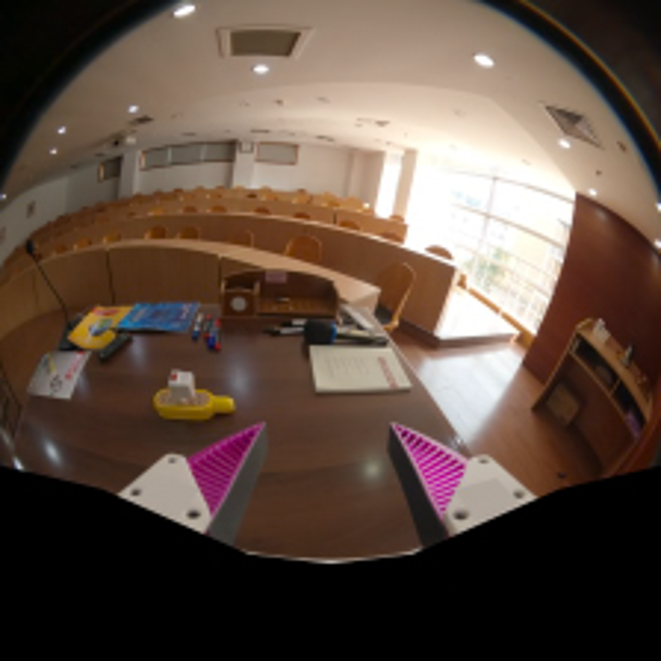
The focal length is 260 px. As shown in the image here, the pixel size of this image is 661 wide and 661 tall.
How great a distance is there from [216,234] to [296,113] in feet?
7.13

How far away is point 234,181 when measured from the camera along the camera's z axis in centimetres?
568.6

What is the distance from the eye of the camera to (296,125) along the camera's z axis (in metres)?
3.53

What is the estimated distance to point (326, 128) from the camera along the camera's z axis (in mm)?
3626

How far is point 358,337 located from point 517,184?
14.843 ft

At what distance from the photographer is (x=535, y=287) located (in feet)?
10.11

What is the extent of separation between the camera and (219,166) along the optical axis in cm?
543.8

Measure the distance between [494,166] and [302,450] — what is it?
16.569 ft

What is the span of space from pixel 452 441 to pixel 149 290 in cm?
290.3

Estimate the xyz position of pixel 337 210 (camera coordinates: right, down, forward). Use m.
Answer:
(0.108, -1.852, 3.747)

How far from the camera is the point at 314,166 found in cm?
610.8

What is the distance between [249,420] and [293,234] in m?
2.85

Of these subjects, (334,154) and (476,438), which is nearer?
(476,438)

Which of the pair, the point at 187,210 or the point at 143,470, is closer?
the point at 143,470

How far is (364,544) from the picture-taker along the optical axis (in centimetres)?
30.0

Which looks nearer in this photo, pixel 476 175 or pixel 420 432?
pixel 420 432

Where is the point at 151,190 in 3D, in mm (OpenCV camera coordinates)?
(-4994, -3883, 5029)

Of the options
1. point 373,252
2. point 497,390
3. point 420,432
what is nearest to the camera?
point 420,432

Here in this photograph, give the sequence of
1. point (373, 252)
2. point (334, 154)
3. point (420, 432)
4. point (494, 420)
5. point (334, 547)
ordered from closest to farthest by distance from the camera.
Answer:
1. point (334, 547)
2. point (420, 432)
3. point (494, 420)
4. point (373, 252)
5. point (334, 154)

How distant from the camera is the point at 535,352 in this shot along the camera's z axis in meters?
2.49

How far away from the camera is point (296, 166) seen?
5.99 meters

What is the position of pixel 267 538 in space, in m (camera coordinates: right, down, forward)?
(-0.100, 0.326, 0.290)

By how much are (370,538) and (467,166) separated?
5751 millimetres
